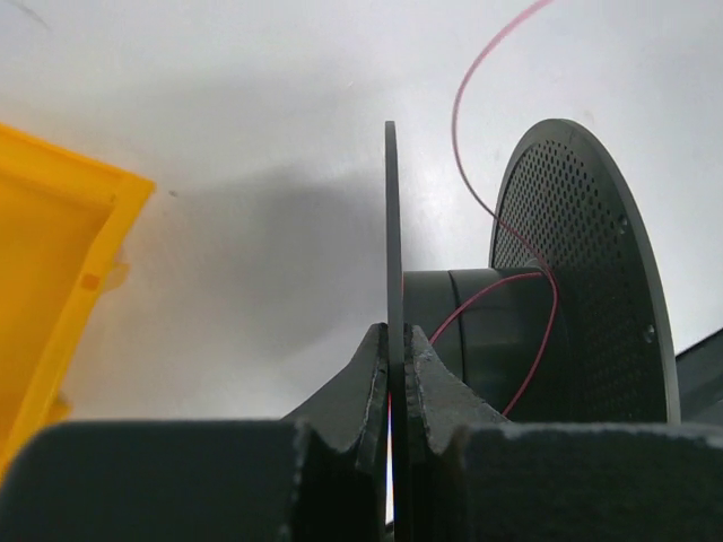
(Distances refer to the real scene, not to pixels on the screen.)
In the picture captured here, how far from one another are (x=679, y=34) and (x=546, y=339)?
386mm

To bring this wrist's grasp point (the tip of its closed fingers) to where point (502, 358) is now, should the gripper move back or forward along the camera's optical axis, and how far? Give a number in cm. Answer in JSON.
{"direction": "forward", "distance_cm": 2.5}

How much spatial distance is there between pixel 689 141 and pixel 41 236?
49.7 cm

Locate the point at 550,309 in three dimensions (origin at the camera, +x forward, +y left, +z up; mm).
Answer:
(178, -71, -15)

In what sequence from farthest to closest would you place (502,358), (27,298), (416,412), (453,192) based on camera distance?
(453,192) → (27,298) → (502,358) → (416,412)

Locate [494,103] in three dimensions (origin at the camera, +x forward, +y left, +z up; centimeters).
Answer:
(35.8, -9.9, 12.5)

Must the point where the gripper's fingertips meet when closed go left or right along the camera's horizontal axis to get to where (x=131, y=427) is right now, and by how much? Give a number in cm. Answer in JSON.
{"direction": "left", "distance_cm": 2.9}

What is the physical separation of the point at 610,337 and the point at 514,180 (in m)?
0.10

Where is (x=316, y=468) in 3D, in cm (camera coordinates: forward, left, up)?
(3.8, 0.3, -1.5)

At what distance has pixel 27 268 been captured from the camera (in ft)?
0.95

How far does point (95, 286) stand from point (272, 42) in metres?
0.18

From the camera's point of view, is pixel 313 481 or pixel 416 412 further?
pixel 416 412

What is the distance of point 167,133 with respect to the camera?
0.30 metres

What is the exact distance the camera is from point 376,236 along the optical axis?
1.121 feet

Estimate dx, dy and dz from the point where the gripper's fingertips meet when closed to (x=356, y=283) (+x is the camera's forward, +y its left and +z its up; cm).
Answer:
(19.1, 1.6, 1.1)

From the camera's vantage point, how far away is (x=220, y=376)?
1.054 feet

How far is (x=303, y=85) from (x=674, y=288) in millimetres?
363

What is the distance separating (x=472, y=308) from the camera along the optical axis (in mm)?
181

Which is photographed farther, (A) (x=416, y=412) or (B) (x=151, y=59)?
(B) (x=151, y=59)

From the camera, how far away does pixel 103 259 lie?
0.23 m

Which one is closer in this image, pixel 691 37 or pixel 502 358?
pixel 502 358

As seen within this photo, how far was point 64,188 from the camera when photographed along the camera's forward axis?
0.836ft

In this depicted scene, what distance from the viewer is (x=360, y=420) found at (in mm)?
77

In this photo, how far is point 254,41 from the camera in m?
0.31

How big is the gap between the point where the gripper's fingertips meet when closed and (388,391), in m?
0.05

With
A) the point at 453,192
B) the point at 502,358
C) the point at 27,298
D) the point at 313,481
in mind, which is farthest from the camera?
the point at 453,192

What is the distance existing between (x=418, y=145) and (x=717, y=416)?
40.1 cm
